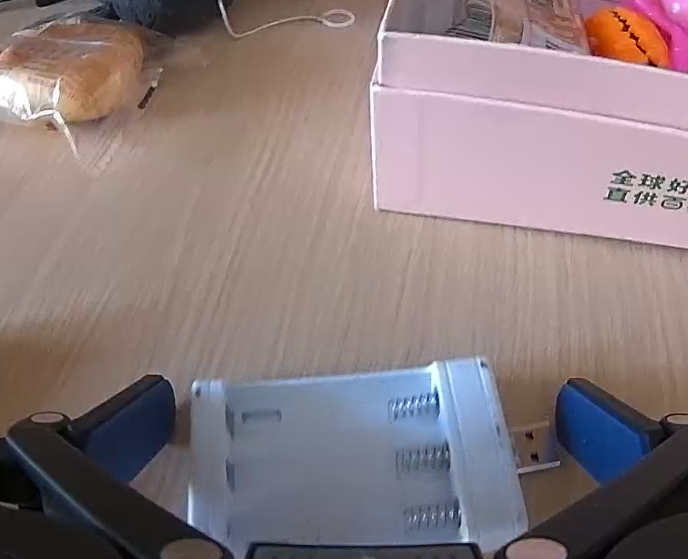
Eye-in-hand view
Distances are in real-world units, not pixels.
1. How far is the spot at pixel <193, 335> from the spot at pixel <125, 444>?
2.5 inches
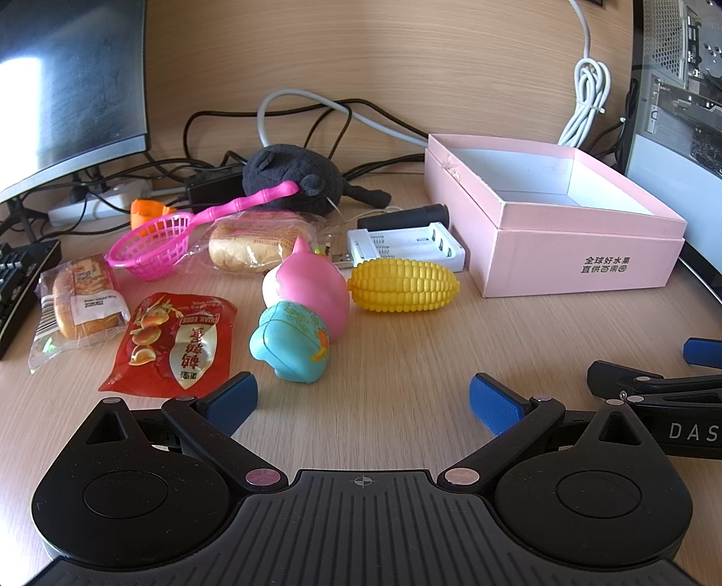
2. How far is the spot at pixel <302, 292> from the spot at pixel <482, 411>?
3.7 inches
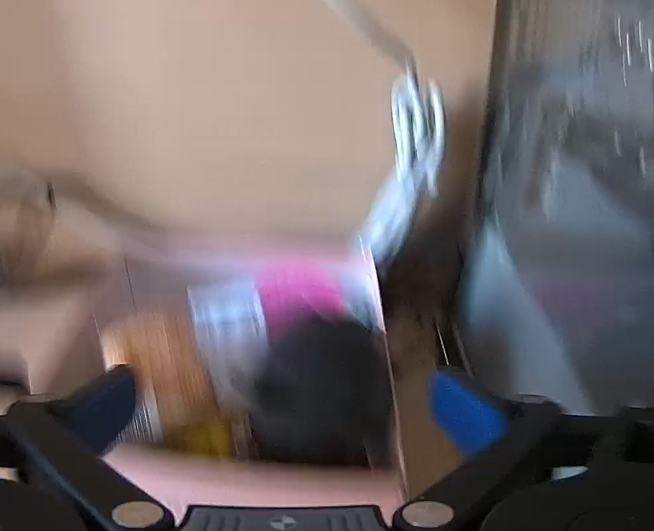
3. How far is the spot at pixel <483, 236> from the spot at pixel <541, 107>?
3.6 inches
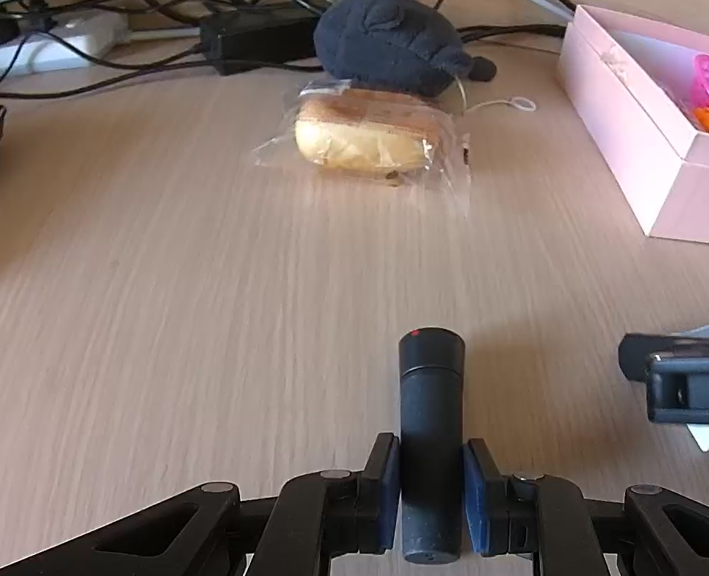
4. How far is the spot at pixel <110, 508> from the spot at pixel <527, 3>?
17.3 inches
